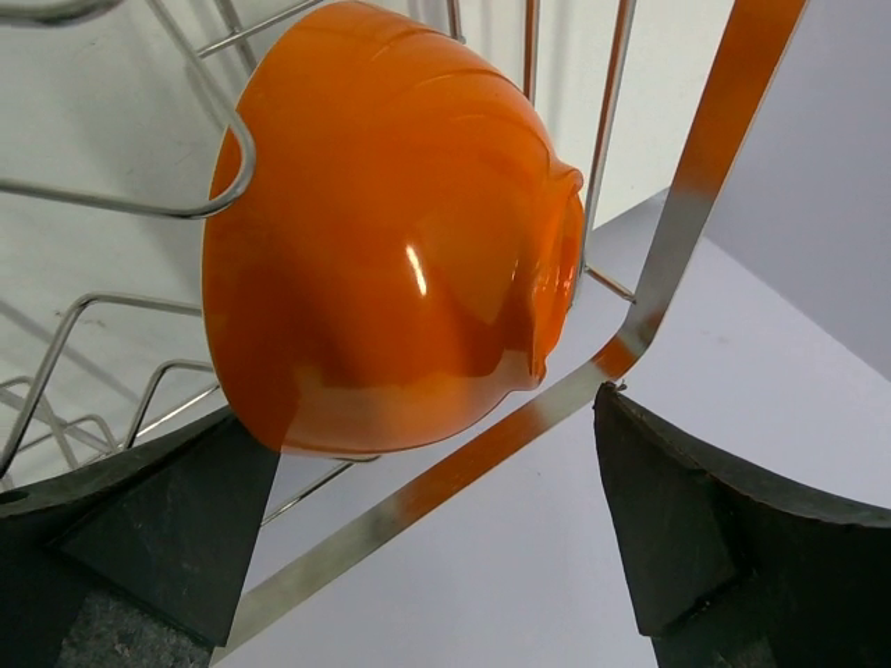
Query: Right or left: which way to slide the gripper toward the rack at <759, 27>?
A: right
B: left
Result: A
Query: Lateral offset, tool tip to the orange bowl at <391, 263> in millimeters?
Result: Left by 5 millimeters
Query: The rack at <759, 27> — how far ahead of the fingertips along the approach axis?
A: 31 millimeters
B: 21 millimeters
Result: A
Query: What is the depth value of the orange bowl?
A: 336 millimeters
B: 90 millimeters
C: 174 millimeters
D: 46 millimeters
Result: B
